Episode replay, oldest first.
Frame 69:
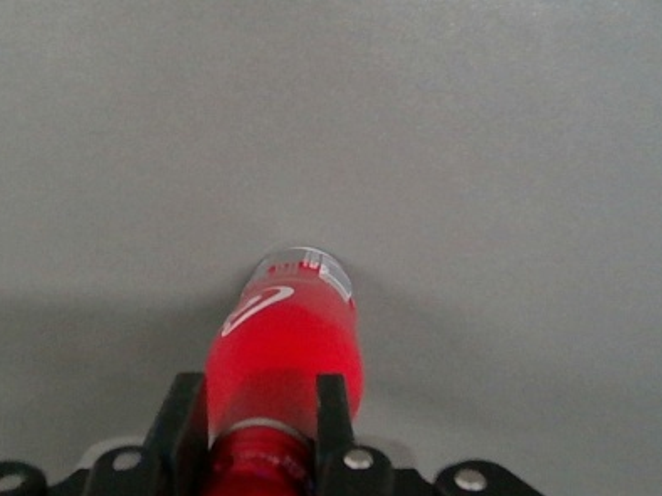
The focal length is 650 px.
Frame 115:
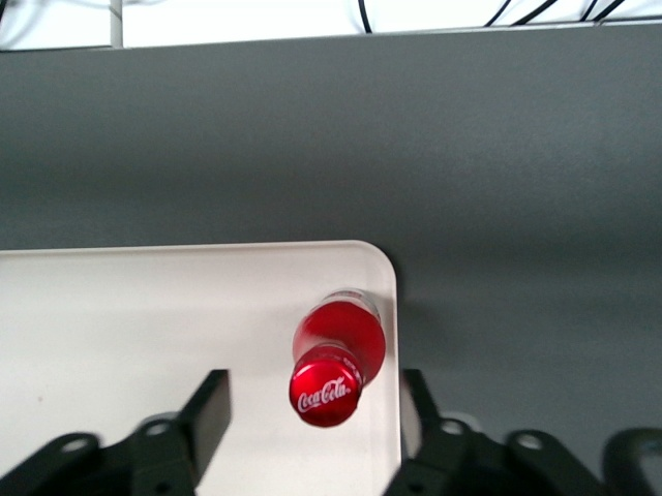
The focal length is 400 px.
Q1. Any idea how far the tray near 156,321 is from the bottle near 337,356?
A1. Looks like 24.1 cm.

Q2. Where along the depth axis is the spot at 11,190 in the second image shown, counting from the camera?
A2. It's roughly 34.7 cm from the lens.

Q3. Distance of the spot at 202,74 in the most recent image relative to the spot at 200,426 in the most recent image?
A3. It comes to 31.5 cm.

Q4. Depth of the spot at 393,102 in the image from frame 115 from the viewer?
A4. Looks like 33.3 cm.

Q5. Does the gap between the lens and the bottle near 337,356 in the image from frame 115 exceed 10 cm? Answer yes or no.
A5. yes

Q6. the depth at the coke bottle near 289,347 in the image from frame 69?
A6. Looks like 17.9 cm.

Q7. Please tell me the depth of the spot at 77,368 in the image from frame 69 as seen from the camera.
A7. Estimated at 32.3 cm.

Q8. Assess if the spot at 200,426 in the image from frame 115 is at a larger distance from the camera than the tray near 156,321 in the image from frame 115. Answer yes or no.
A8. no

